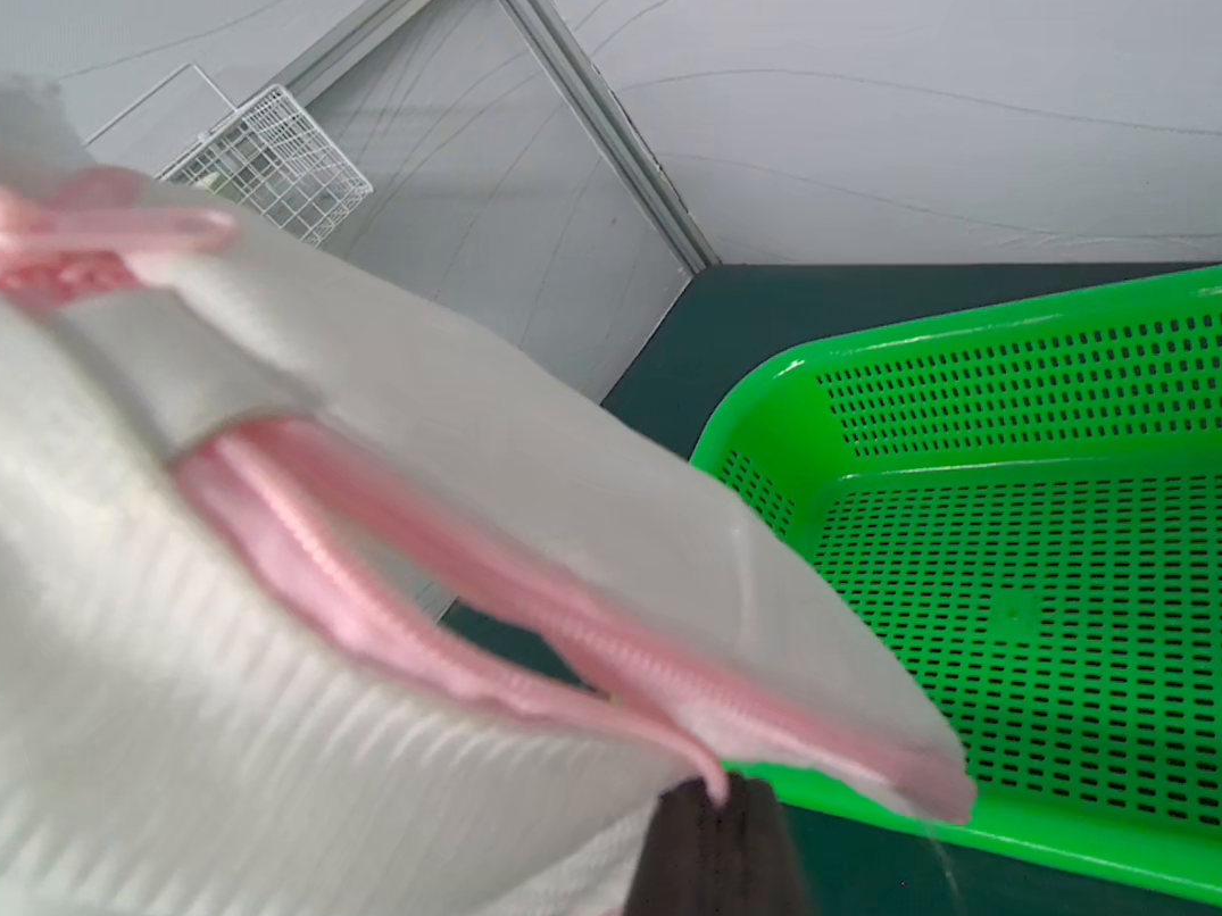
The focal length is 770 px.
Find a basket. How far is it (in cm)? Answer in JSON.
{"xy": [1150, 508], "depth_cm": 42.5}
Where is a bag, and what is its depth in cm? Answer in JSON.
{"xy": [59, 783], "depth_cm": 6.3}
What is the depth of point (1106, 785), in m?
0.350
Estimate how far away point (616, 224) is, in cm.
86.5
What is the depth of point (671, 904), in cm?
7.1
